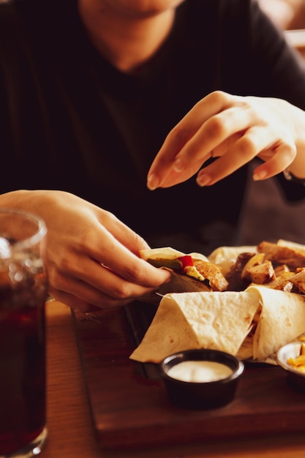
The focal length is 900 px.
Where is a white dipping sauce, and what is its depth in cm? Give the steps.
Location: (199, 371)
Opposite edges: (167, 372), (232, 371)
Apparent span = sqrt((232 - 167)^2 + (372 - 371)^2) = 65 px
Physical span: about 5.1 cm
Depth = focal length * physical span / apparent span = 900 * 5.1 / 65 = 70.6 cm
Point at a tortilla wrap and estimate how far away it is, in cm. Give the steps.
Location: (197, 323)
Opposite edges: (130, 355), (257, 304)
Apparent span = sqrt((257 - 130)^2 + (355 - 304)^2) = 137 px
Physical span: about 12.1 cm
Depth = focal length * physical span / apparent span = 900 * 12.1 / 137 = 79.5 cm
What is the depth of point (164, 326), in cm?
80.3
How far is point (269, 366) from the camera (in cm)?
77.3
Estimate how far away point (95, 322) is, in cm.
86.4
